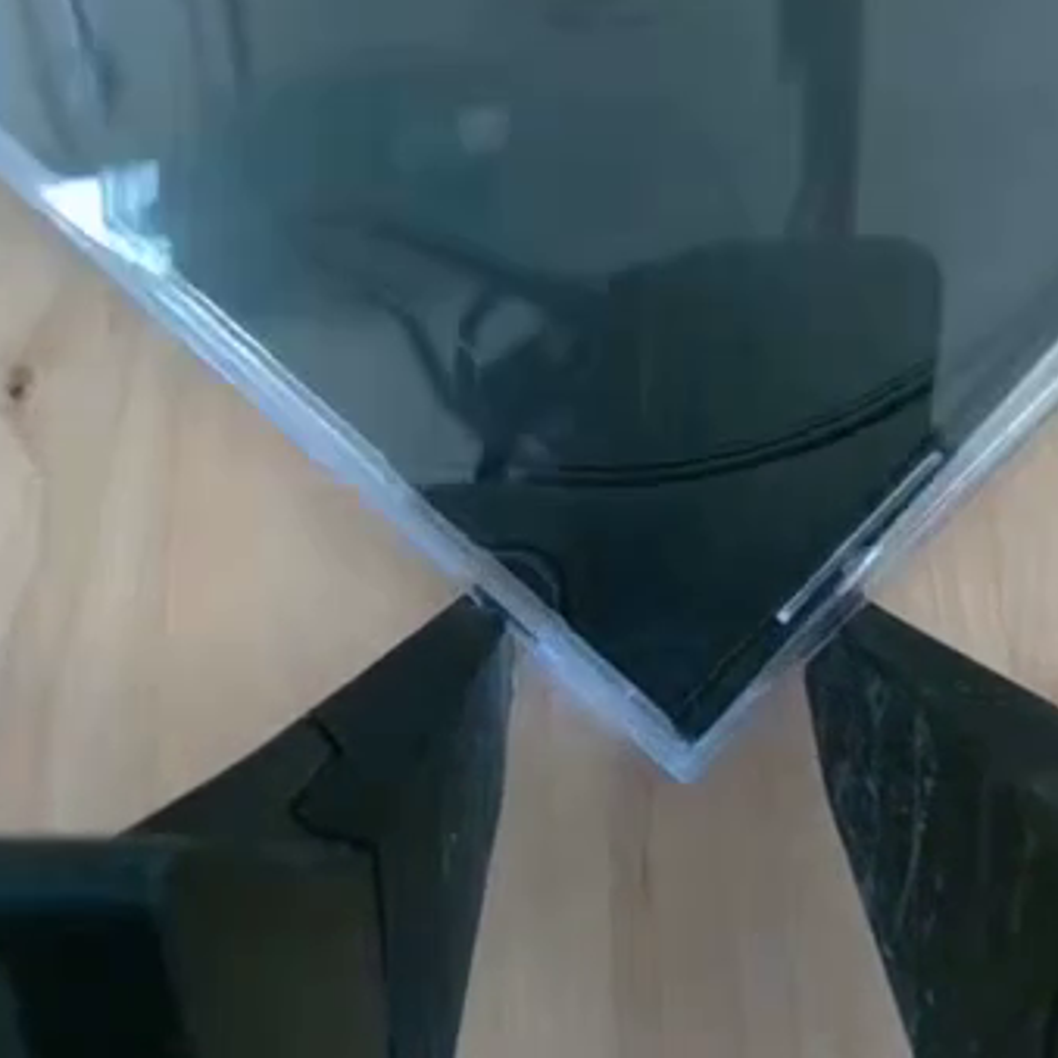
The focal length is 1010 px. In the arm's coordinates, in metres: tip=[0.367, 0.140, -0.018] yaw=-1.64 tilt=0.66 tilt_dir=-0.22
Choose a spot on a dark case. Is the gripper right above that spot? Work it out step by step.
Dark case: pixel (672, 725)
Going straight down, the gripper lands at: (654, 665)
Offset right in the image ≈ -0.001 m
Offset up in the image ≈ -0.007 m
Image right, in the arm's axes = (cos(yaw), sin(yaw)) = (cos(-1.64), sin(-1.64)) = (-0.069, -0.998)
Image up, in the arm's axes = (-sin(yaw), cos(yaw)) = (0.998, -0.069)
Move = offset right × image right + offset up × image up = -0.001 × (-0.069, -0.998) + (-0.007) × (0.998, -0.069) = (-0.007, 0.001) m
New position = tip + move = (0.367, 0.140) + (-0.007, 0.001) = (0.360, 0.141) m
Distance to move = √((-0.007)² + 0.001²) = 0.007 m
Lined up (within 0.02 m)? 0.007 < 0.02, so yes
